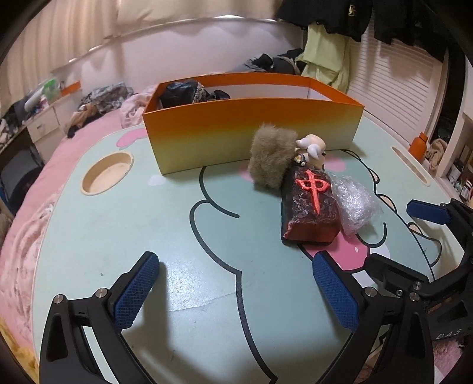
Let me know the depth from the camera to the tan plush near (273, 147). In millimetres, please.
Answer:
The camera is 123mm from the tan plush near (273, 147).
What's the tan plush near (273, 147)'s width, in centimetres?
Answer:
About 3.0cm.
